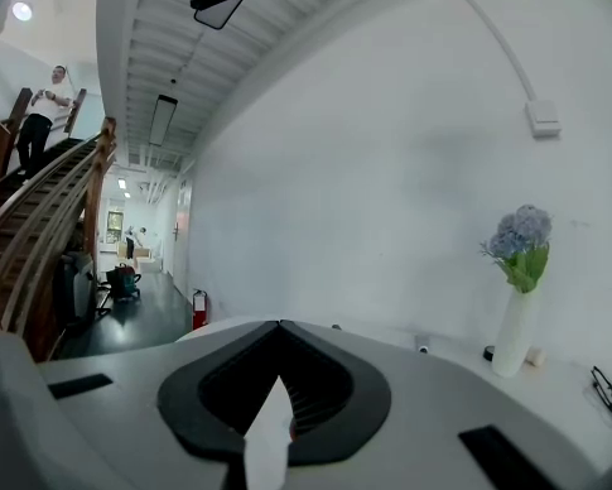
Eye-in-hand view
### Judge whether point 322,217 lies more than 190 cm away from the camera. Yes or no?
no

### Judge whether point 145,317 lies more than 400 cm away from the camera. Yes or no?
no

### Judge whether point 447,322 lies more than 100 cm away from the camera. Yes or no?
no

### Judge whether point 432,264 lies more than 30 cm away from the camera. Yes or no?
yes

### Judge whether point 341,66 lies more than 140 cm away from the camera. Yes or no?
no

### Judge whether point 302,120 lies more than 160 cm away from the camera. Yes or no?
no

